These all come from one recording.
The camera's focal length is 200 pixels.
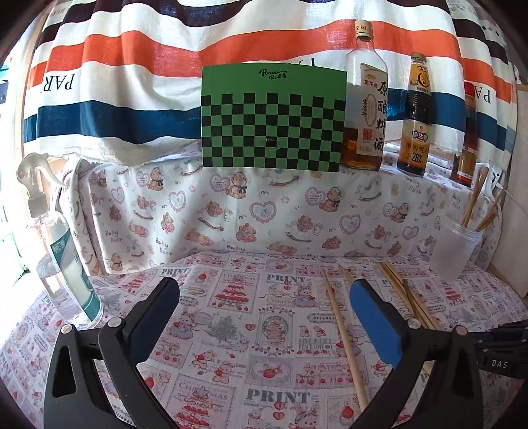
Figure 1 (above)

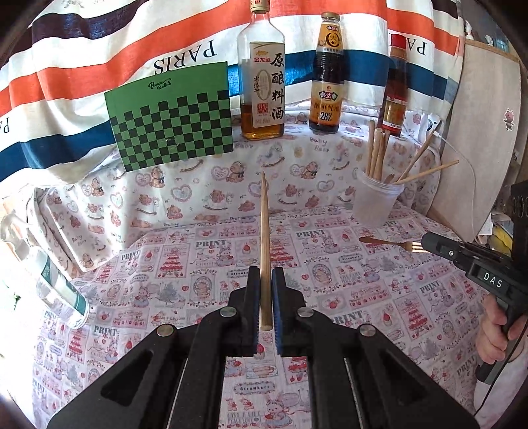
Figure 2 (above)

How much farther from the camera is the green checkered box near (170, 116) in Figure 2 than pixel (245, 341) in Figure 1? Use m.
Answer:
0.043 meters
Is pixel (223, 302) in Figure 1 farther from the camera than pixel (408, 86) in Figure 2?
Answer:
no
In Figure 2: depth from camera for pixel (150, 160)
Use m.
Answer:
0.257 meters
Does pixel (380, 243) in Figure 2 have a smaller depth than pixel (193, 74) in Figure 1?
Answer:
no
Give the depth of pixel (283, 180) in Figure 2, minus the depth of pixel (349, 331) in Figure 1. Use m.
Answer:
0.166 meters
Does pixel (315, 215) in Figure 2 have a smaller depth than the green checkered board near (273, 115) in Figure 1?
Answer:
no
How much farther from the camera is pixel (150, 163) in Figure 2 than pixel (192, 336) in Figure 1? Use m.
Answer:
0.082 meters
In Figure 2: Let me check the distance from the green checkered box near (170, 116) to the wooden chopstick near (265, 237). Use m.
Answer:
0.207 meters
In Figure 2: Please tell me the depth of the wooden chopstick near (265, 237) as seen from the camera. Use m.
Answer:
0.147 meters
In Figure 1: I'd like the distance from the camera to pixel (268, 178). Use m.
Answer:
0.266 meters
